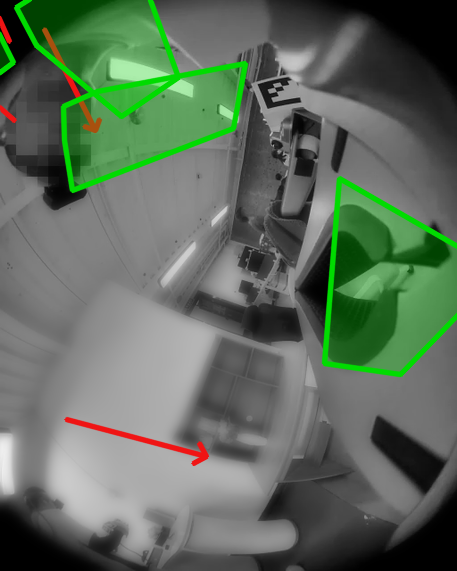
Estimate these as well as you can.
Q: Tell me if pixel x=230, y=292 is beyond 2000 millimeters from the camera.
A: Yes
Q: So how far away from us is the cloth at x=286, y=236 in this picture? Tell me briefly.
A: Estimated at 168 millimeters.
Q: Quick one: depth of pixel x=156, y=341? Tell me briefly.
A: About 1088 millimeters.
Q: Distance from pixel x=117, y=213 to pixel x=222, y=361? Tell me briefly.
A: It's about 2040 millimeters.
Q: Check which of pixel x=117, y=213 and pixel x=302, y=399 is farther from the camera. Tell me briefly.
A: Pixel x=117, y=213, I'd say.
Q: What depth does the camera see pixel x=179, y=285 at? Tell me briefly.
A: Close to 3291 millimeters.
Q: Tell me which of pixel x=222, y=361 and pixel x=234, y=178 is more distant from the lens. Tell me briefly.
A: That would be pixel x=234, y=178.
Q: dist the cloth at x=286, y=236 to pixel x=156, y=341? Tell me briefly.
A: My estimate is 1312 millimeters.
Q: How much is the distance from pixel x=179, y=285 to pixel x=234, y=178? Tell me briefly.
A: Just about 4438 millimeters.
